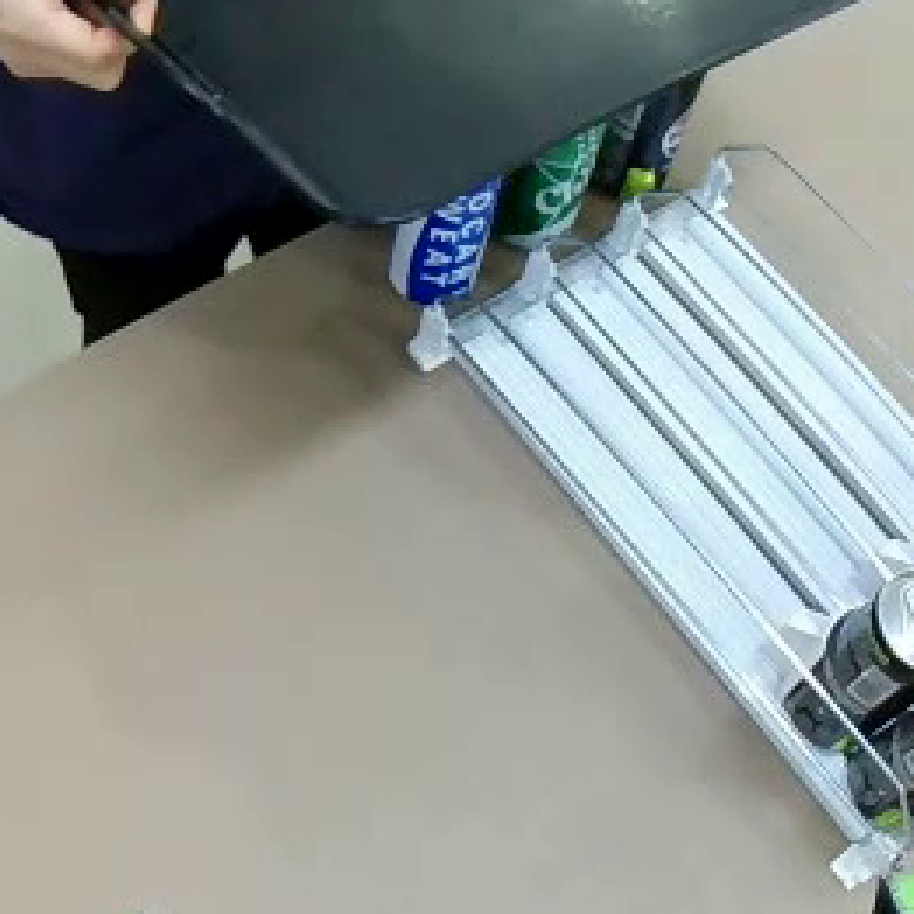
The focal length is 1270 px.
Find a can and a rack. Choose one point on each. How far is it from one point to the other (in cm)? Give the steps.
Can: at (912, 632), depth ~ 53.6 cm
Rack: at (702, 365), depth ~ 72.2 cm
Difference across the image ~ 15.7 cm
Depth difference = 72.2 - 53.6 = 18.6 cm
Straight-line distance = sqrt(difference across the image**2 + depth difference**2) = sqrt(15.7**2 + 18.6**2) = 24.3 cm
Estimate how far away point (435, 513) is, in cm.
66.5
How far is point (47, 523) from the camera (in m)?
0.632
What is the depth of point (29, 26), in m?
0.490
